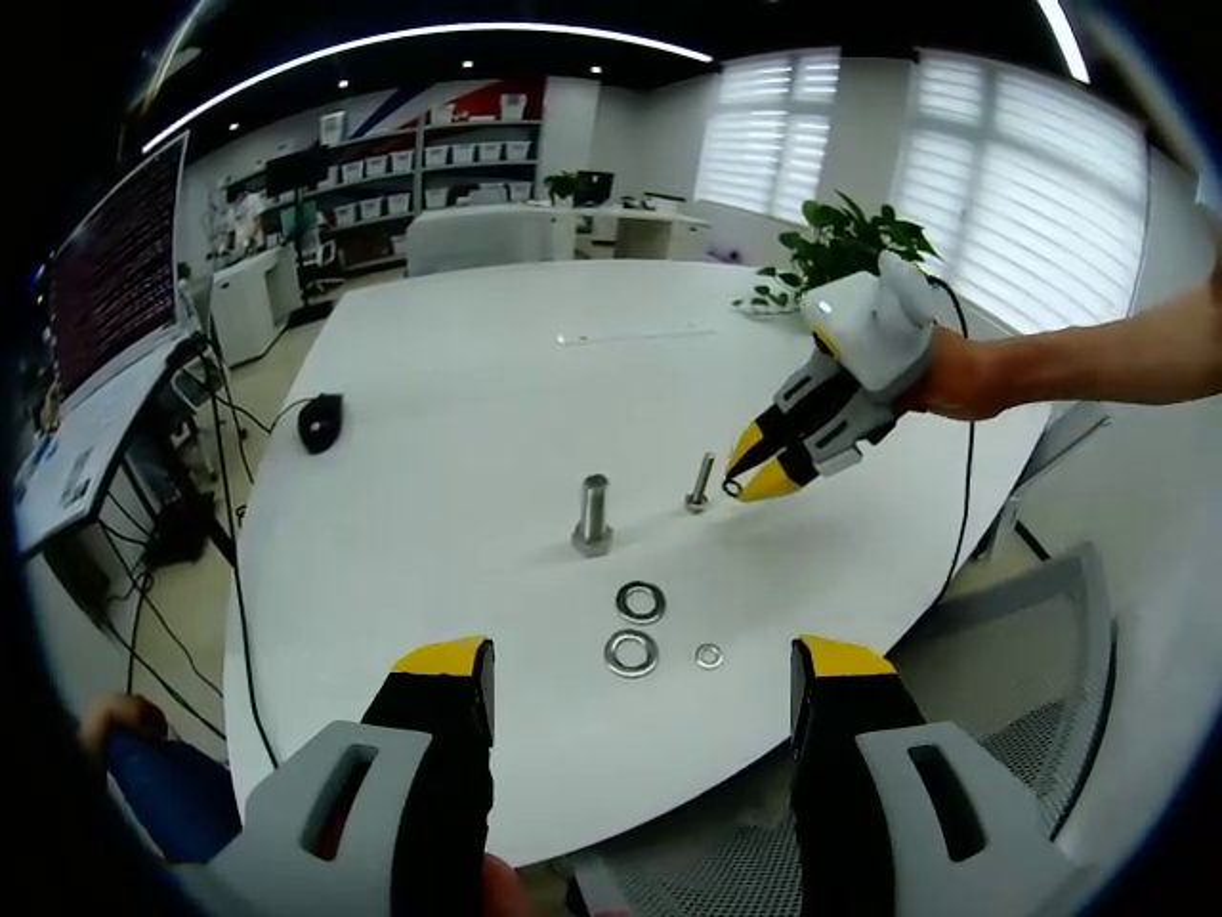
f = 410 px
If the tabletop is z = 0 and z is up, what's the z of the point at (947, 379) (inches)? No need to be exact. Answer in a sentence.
Its height is 8 inches.
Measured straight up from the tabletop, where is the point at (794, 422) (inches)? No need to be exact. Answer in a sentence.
Its height is 4 inches.
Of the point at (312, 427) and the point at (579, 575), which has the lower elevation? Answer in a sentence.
It's the point at (579, 575).
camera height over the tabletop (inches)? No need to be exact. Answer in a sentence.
The camera is at 10 inches.
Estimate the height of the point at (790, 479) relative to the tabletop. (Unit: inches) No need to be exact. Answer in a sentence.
Its height is 4 inches.
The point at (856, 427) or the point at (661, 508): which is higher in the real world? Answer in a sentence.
The point at (856, 427) is higher.
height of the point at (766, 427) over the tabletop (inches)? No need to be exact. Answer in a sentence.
Its height is 4 inches.
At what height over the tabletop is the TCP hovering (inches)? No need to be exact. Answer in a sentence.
I'd estimate 6 inches.
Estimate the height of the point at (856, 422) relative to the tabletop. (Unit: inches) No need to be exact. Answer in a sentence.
Its height is 6 inches.
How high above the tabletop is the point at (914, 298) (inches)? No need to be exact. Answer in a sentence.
It's 10 inches up.
